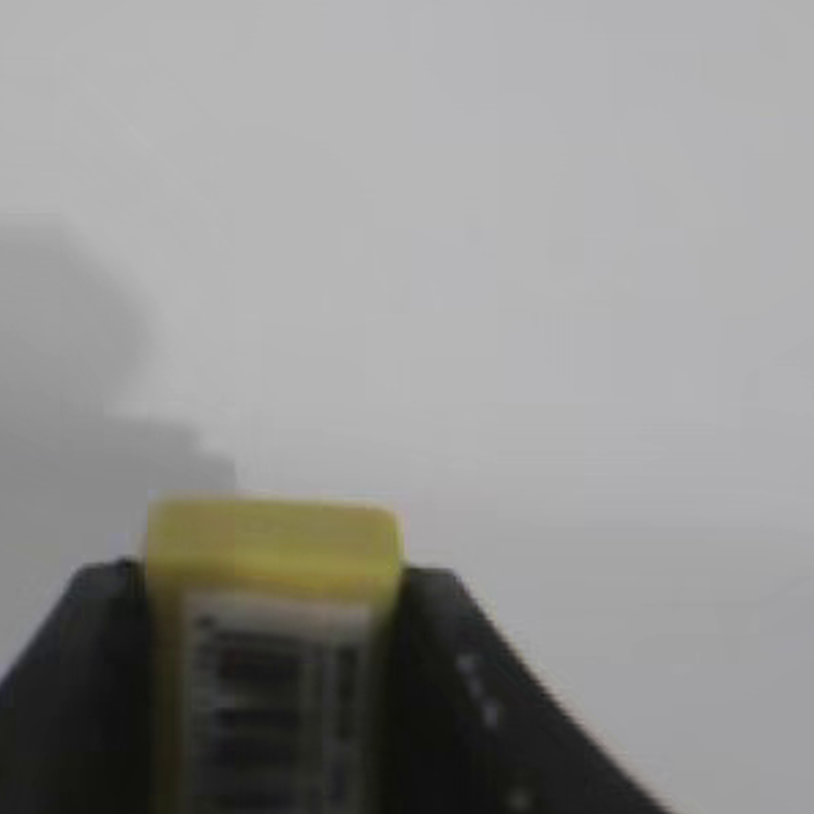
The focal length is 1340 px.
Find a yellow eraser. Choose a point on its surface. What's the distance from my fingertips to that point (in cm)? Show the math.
Where the fingertips would meet: pixel (261, 662), depth ~ 12.0 cm
Yellow eraser: pixel (269, 755), depth ~ 10.9 cm
Forward = object depth - fingertip depth = 10.9 - 12.0 = -1.1 cm
Right of the fingertips ~ 0.0 cm
Down from the fingertips ~ 0.5 cm
Distance = sqrt(forward**2 + right**2 + down**2) = sqrt((-1.1)**2 + 0.0**2 + 0.5**2) = 1.2 cm
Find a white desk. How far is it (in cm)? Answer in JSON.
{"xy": [594, 116], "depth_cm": 19.8}
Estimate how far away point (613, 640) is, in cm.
20.5
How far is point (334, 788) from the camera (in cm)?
11.0
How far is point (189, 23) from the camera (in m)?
0.209
